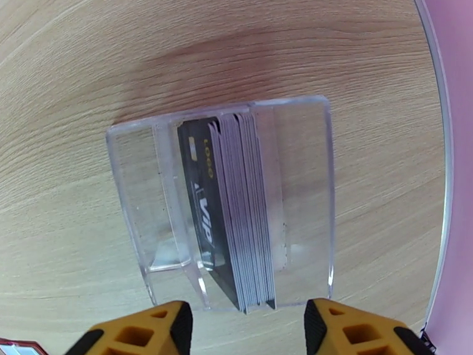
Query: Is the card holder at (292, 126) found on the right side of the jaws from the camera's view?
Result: Yes
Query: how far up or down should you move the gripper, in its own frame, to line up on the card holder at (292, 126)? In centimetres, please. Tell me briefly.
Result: It's 4.1cm up in the gripper's frame.
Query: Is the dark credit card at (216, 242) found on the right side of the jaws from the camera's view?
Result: No
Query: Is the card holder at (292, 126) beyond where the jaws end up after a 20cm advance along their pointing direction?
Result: No
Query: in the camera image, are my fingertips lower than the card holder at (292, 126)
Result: Yes.
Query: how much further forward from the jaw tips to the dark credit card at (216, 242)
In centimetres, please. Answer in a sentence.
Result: Only counting the approach direction, the dark credit card at (216, 242) is forward of the fingertip plane by 3.5cm.
